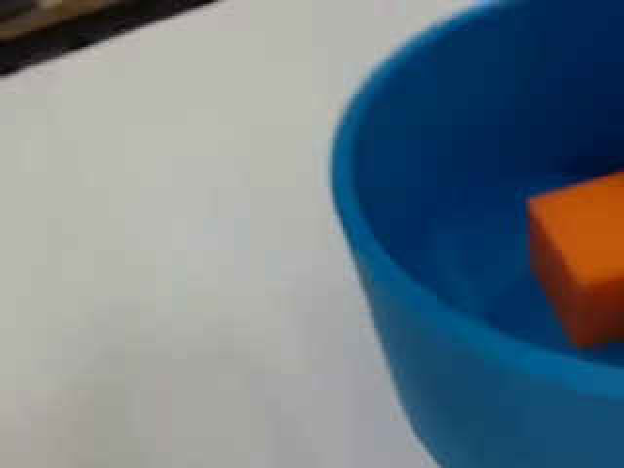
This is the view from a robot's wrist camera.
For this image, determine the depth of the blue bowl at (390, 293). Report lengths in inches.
Seen from the camera, the blue bowl at (390, 293) lies at a depth of 6 inches.
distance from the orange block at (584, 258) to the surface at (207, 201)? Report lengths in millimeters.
A straight line from the orange block at (584, 258) to the surface at (207, 201) would be 197 millimeters long.
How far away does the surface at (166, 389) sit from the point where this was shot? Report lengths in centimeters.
The z-distance from the camera to the surface at (166, 389) is 25 centimeters.
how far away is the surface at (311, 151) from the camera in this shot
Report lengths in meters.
The surface at (311, 151) sits 0.34 meters from the camera.
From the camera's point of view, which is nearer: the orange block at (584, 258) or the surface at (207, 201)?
Of the surface at (207, 201) and the orange block at (584, 258), the one nearer the lens is the orange block at (584, 258).
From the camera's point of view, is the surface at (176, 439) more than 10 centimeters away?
yep
